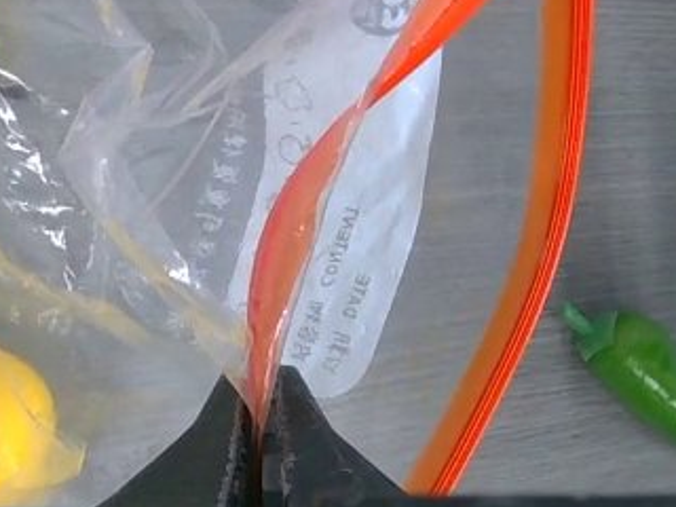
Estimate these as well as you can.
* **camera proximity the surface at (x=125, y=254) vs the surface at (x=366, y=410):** the surface at (x=125, y=254)
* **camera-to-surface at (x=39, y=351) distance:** 25.9cm
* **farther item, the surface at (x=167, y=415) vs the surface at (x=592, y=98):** the surface at (x=592, y=98)
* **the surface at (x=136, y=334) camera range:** 27.2cm
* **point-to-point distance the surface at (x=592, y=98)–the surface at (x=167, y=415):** 21.8cm
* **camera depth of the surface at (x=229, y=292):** 27.9cm
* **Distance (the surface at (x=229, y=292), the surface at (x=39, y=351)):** 6.5cm
